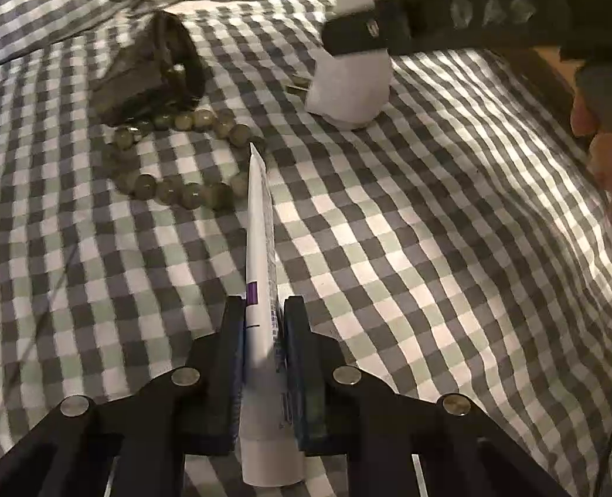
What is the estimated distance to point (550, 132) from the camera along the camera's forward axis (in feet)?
0.772

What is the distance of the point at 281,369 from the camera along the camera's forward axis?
0.105m

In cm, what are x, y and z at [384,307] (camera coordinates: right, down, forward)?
(3.3, 2.5, 14.9)

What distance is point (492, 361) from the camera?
14.6cm

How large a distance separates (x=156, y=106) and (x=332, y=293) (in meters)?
0.127

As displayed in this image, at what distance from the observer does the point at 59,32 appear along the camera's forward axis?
19.9cm

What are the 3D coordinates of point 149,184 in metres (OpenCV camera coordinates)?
(-0.074, -0.030, 0.158)

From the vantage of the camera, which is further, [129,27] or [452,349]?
[129,27]

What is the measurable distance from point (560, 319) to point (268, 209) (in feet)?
0.553

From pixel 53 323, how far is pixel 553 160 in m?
0.324

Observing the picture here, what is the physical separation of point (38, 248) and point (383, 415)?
15.5 cm

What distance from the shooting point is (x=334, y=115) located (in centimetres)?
19.4

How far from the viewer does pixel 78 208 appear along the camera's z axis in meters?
0.147

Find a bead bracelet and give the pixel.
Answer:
(182, 190)

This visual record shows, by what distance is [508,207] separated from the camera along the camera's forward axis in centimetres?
18.9

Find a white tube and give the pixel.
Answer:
[261, 259]

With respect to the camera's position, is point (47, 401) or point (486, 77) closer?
point (47, 401)

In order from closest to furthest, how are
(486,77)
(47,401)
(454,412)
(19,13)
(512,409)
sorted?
(454,412)
(47,401)
(512,409)
(19,13)
(486,77)

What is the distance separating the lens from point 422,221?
0.575 feet

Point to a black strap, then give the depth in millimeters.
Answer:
[152,73], 149 millimeters
